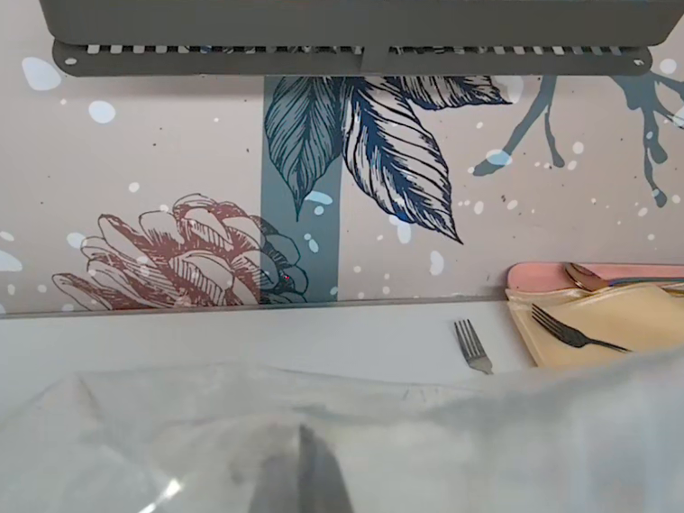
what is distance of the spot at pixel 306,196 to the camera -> I'd say 63.2 cm.
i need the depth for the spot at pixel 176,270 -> Roughly 65.5 cm.
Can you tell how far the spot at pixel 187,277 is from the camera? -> Maybe 66.3 cm.
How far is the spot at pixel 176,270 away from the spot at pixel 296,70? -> About 34.5 cm, straight-line.
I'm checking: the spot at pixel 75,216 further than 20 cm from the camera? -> yep
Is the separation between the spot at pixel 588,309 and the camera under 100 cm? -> yep
